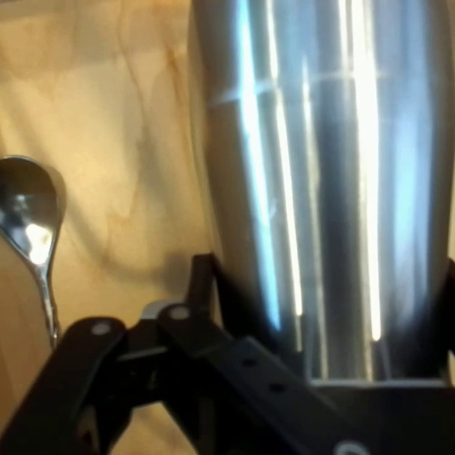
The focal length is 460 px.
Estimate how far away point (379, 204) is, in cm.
12.6
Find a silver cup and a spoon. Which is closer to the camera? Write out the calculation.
Silver cup: at (323, 87), depth ≈ 12.1 cm
Spoon: at (18, 190), depth ≈ 17.2 cm
Comparison: 12.1 < 17.2
Closer to the camera: silver cup
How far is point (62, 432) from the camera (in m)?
0.081
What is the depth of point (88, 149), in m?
0.189
